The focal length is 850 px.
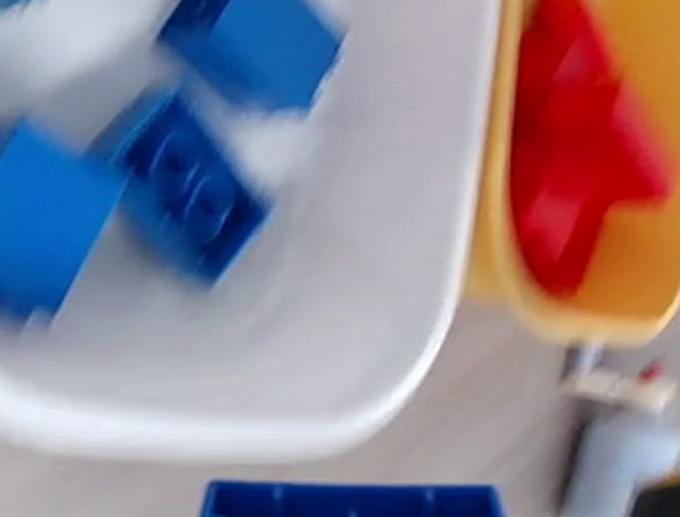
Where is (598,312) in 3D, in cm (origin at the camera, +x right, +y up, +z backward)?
(11.1, -2.3, -35.1)

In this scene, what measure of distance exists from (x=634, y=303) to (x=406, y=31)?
0.556 ft

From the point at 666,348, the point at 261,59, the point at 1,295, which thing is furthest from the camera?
the point at 666,348

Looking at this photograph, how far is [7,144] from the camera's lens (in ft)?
0.588

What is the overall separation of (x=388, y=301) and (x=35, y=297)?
10.2 centimetres

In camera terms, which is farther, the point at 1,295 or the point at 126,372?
the point at 126,372

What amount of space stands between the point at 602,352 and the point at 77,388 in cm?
31.7

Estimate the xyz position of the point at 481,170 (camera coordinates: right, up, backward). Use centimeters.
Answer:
(4.2, 2.6, -24.8)

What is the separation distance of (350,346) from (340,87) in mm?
88

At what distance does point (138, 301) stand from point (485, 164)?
10.9 cm

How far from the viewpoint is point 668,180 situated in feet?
1.085

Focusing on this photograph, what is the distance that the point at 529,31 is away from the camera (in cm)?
35.3

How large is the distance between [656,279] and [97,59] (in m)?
0.255

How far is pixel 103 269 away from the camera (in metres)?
0.234

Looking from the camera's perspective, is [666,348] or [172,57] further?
[666,348]

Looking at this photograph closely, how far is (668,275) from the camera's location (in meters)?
0.357

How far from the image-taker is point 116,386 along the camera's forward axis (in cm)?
21.7

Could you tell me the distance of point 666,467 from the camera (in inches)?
15.31

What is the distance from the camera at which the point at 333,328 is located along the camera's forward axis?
250 millimetres

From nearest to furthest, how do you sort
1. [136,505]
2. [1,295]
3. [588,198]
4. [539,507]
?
[1,295] < [136,505] < [588,198] < [539,507]

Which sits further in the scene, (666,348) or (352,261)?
(666,348)

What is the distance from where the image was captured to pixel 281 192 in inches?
10.87

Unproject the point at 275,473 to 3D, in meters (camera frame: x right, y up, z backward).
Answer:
(-0.022, -0.074, -0.287)
